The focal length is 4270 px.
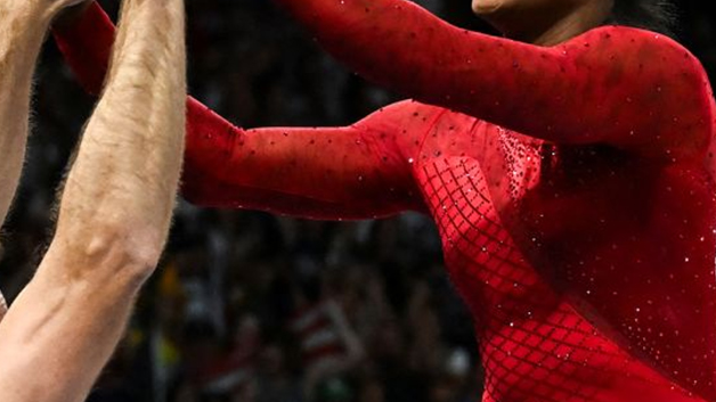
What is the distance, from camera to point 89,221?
5562mm

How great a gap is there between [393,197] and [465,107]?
1306 millimetres

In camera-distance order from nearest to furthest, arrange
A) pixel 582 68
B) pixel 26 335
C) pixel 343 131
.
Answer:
pixel 26 335
pixel 582 68
pixel 343 131

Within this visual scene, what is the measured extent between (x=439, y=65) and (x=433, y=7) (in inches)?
734

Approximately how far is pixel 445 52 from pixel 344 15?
6.2 inches

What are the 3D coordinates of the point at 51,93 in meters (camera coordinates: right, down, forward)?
(-1.61, -0.56, 22.46)

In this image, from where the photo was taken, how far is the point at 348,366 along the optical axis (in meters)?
21.2

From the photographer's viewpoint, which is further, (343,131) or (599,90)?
(343,131)

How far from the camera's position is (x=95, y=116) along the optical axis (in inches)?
225

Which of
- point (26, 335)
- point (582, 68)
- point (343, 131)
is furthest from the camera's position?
point (343, 131)

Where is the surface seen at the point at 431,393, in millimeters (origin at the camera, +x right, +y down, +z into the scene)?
(359, 940, 20825)

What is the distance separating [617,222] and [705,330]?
25 centimetres

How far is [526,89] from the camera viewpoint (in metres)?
6.21

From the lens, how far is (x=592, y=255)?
22.2ft

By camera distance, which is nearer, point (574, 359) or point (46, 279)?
point (46, 279)

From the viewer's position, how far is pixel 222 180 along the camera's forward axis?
7290 mm

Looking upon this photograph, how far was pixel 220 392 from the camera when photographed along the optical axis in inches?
771

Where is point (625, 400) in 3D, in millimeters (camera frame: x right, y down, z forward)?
(420, 314, 6716)

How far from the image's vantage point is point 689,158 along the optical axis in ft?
22.1

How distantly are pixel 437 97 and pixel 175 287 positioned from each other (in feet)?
47.5

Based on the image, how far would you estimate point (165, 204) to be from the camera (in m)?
5.68

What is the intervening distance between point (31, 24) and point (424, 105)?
3.16 feet

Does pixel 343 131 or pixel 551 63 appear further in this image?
pixel 343 131
